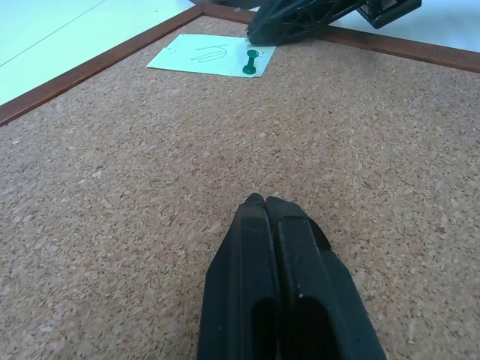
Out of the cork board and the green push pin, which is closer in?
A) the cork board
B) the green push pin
A
